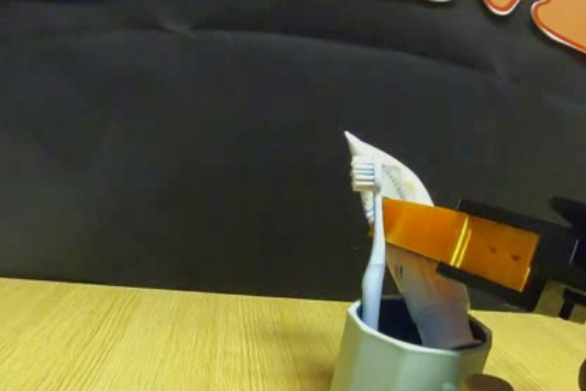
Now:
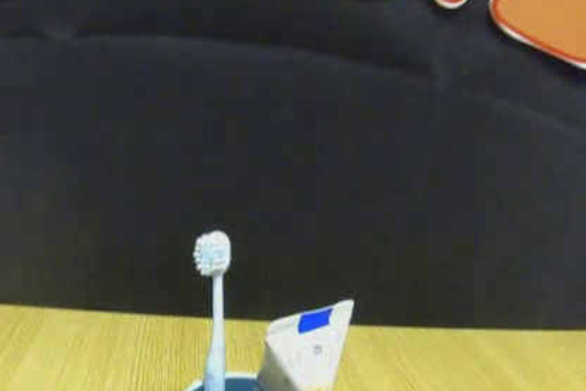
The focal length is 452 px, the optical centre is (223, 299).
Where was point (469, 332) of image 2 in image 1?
[537, 316]
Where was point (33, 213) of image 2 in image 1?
[140, 192]
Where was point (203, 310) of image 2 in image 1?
[300, 290]
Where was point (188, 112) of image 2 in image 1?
[291, 101]
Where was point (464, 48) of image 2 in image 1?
[517, 50]
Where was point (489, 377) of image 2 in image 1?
[562, 349]
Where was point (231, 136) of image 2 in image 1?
[328, 124]
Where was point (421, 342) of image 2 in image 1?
[497, 321]
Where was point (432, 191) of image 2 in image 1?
[500, 178]
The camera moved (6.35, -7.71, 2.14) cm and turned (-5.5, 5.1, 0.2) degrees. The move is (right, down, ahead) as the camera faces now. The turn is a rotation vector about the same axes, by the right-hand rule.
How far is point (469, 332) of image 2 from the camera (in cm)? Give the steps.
In image 1: (537, 316)
Lens distortion: too large to triangulate
Depth by eye ≈ 54.7 cm
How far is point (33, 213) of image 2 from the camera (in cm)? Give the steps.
In image 1: (140, 192)
Lens distortion: too large to triangulate
Depth by eye ≈ 43.3 cm
